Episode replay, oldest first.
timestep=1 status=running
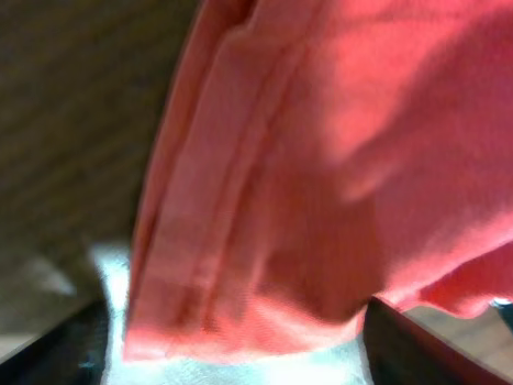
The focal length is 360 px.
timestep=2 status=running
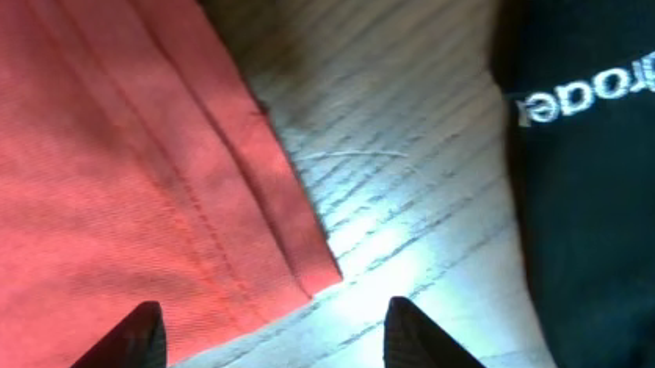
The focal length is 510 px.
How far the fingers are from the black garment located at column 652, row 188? The gap is 0.095 meters.
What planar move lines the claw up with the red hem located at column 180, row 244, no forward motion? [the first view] Move 0.012 meters to the left and 0.024 meters up.
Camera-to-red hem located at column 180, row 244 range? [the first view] Roughly 0.088 meters from the viewpoint.
